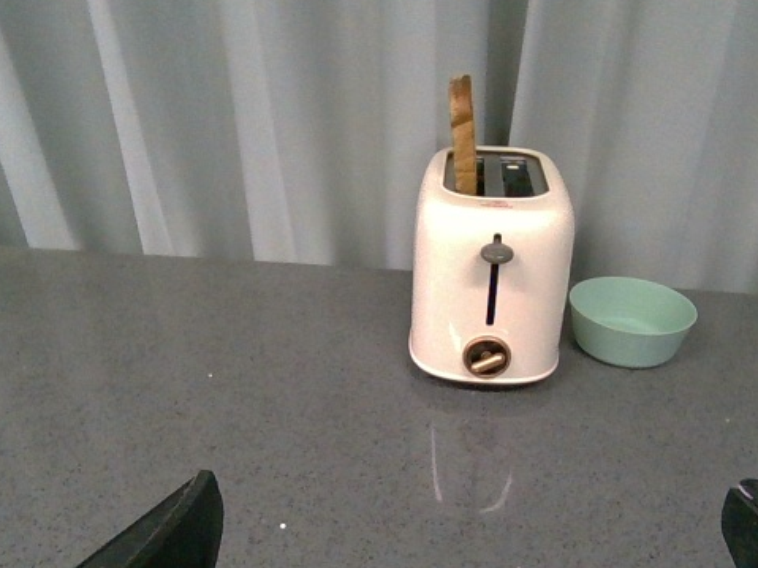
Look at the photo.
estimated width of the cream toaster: 12.5 centimeters.
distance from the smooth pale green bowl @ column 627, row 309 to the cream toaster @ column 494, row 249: 26.3 centimeters.
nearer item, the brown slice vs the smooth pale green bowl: The brown slice.
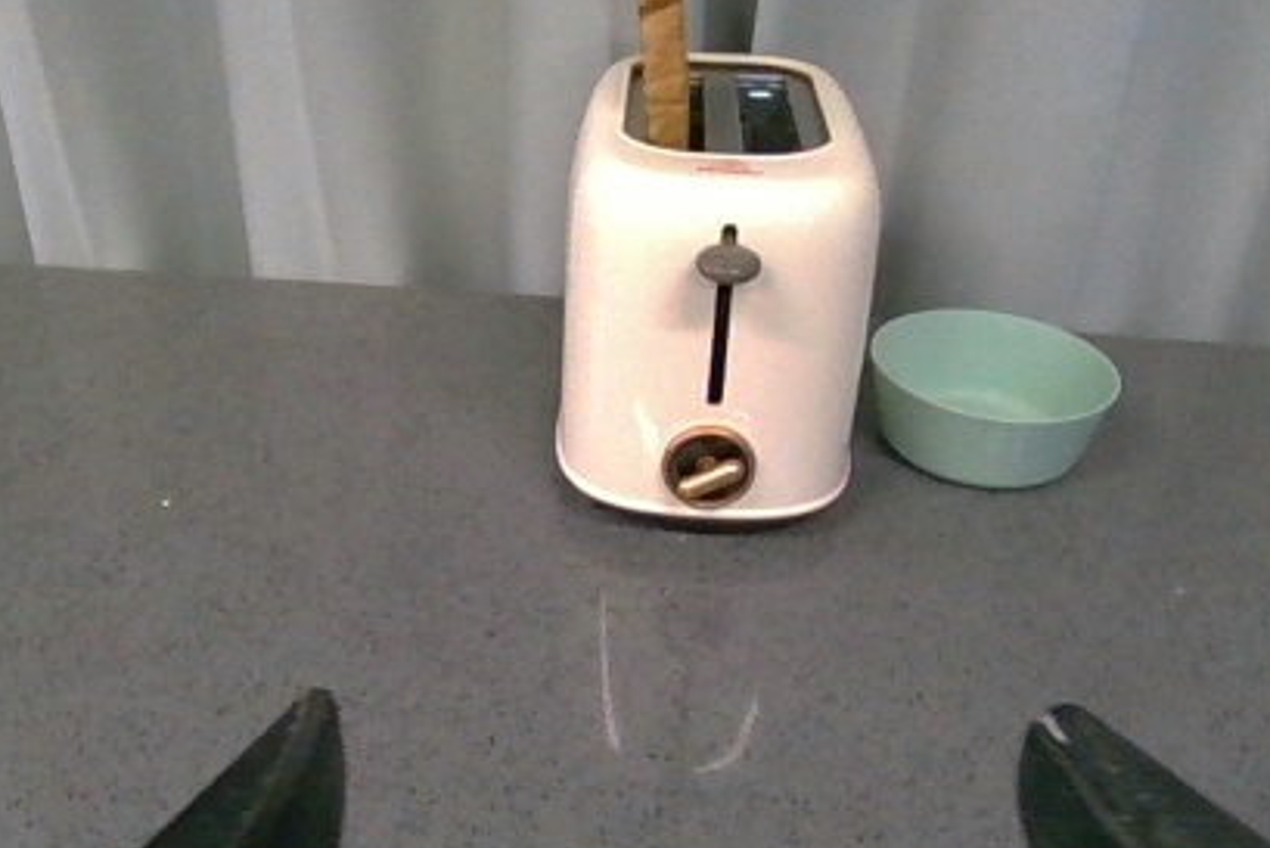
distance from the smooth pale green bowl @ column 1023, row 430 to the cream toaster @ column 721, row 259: 19.4 centimeters.
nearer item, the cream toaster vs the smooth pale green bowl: The cream toaster.
